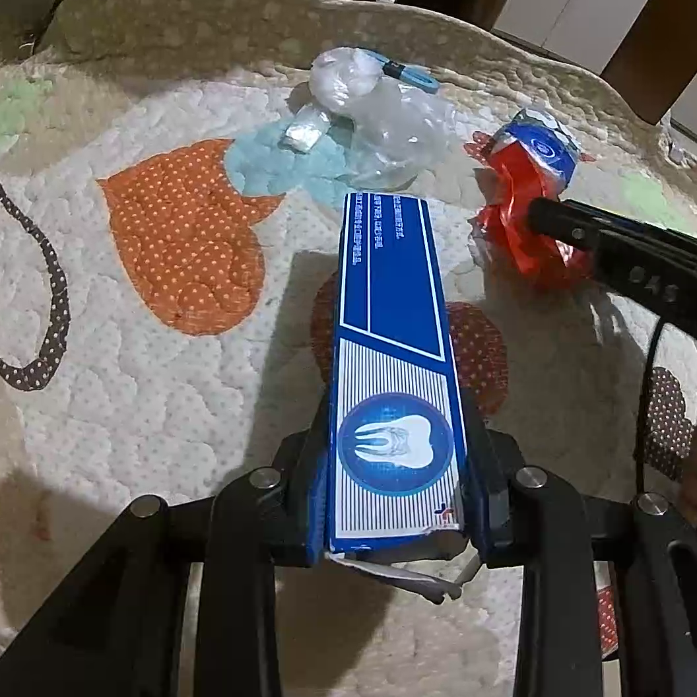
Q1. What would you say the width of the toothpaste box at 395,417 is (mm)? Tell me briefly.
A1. Looks like 32 mm.

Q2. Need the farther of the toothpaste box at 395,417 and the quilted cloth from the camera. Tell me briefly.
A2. The quilted cloth, I'd say.

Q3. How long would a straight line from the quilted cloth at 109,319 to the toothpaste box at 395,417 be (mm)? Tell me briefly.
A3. Estimated: 135 mm.

